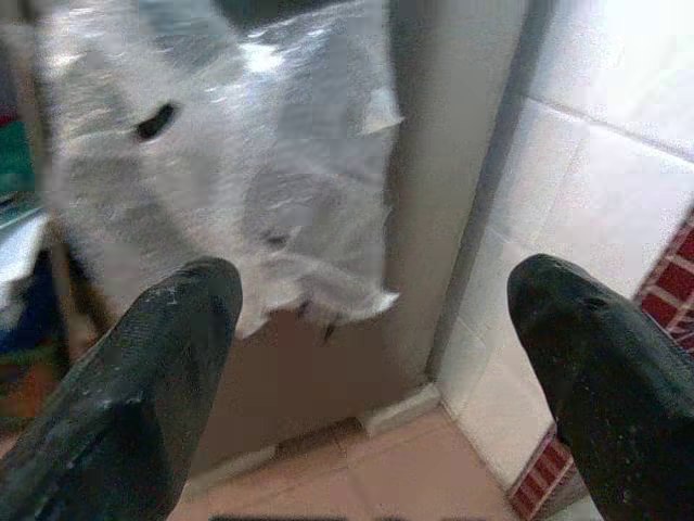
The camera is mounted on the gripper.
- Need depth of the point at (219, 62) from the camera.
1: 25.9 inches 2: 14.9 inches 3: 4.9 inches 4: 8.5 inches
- 2
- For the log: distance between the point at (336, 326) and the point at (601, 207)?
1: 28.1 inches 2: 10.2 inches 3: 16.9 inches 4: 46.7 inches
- 3
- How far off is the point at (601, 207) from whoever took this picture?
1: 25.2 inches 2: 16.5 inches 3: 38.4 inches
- 1
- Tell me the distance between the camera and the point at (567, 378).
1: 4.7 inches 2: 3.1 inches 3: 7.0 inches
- 2
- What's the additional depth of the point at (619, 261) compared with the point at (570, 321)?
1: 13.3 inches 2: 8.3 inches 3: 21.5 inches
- 3
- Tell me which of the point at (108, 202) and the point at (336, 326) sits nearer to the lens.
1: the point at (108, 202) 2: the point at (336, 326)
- 1
